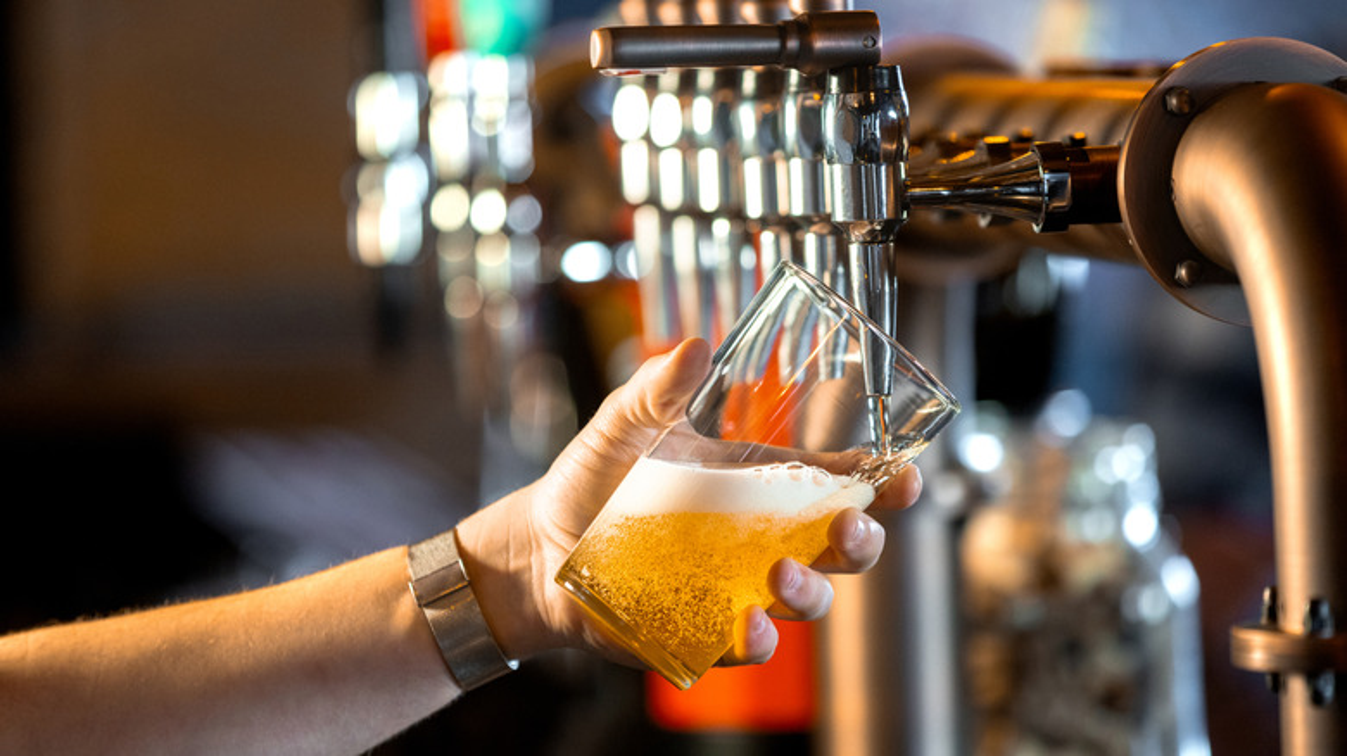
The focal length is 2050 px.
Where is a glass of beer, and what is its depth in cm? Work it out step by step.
Position in the image: (753, 473)
Endpoints: (612, 636), (878, 328)
Apparent span = √((878 − 612)² + (636 − 328)²) = 407 px
Actual span ≈ 13.7 cm
Depth = focal length × actual span / apparent span = 2050 × 13.7 / 407 = 69.0 cm
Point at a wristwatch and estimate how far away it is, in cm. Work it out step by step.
Position in the image: (455, 611)
Endpoints: (423, 541), (486, 682)
Apparent span = √((486 − 423)² + (682 − 541)²) = 154 px
Actual span ≈ 6.5 cm
Depth = focal length × actual span / apparent span = 2050 × 6.5 / 154 = 86.5 cm
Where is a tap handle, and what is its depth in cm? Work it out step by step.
Position in the image: (741, 45)
Endpoints: (589, 52), (879, 38)
Apparent span = √((879 − 589)² + (52 − 38)²) = 290 px
Actual span ≈ 8.9 cm
Depth = focal length × actual span / apparent span = 2050 × 8.9 / 290 = 62.9 cm
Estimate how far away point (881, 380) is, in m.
0.668
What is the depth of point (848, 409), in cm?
68.0
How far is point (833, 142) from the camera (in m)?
0.646
